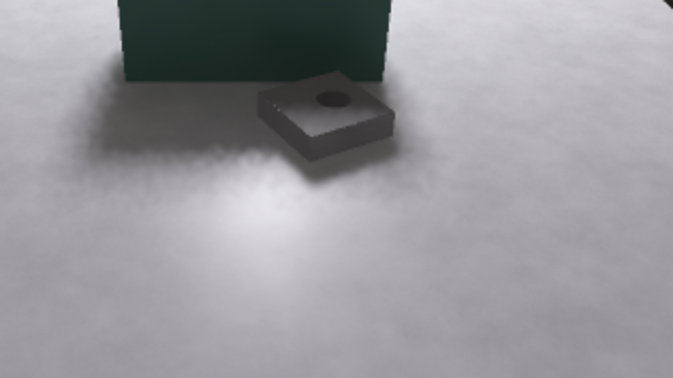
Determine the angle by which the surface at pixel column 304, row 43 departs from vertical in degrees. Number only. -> 0
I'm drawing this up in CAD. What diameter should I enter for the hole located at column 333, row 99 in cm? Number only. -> 3.6
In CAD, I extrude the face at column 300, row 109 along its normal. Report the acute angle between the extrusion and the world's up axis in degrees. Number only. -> 1
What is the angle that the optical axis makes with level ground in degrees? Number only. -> 35
